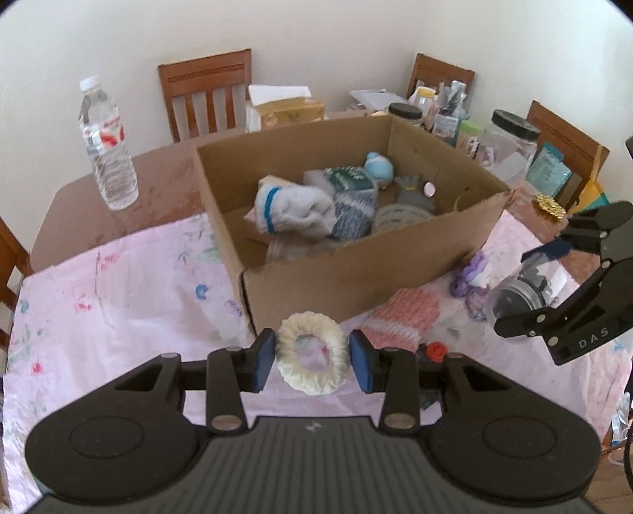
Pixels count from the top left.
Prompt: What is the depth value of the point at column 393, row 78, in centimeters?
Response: It's roughly 133.1 centimeters from the lens.

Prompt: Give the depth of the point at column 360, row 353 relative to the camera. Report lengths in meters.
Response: That's 0.118 meters.

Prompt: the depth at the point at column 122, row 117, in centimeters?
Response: Around 93.3 centimeters.

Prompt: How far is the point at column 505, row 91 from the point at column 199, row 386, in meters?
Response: That's roughly 1.427 meters.

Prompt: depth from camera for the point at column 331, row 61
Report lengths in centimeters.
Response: It's about 115.8 centimeters away.

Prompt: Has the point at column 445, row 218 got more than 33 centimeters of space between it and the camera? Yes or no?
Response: No

